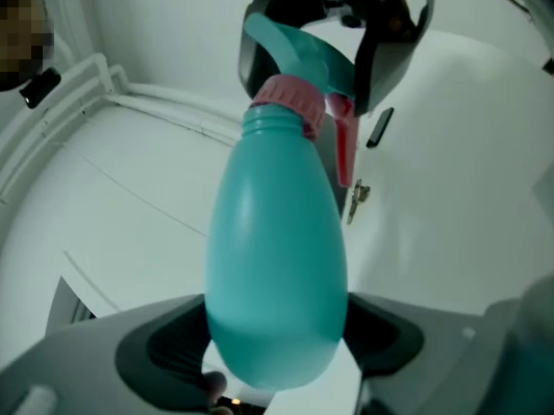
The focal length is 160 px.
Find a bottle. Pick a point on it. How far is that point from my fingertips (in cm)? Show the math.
Where the fingertips would meet: pixel (282, 288), depth ≈ 11.0 cm
Bottle: pixel (276, 271), depth ≈ 6.1 cm
Forward = object depth - fingertip depth = 6.1 - 11.0 = -4.9 cm
Right of the fingertips ≈ -0.6 cm
Down from the fingertips ≈ -3.1 cm
Total distance = sqrt(forward^2 + right^2 + down^2) = sqrt((-4.9)^2 + (-0.6)^2 + (-3.1)^2) = 5.8 cm
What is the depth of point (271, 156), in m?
0.068
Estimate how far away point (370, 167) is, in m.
0.451
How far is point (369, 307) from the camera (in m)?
0.066
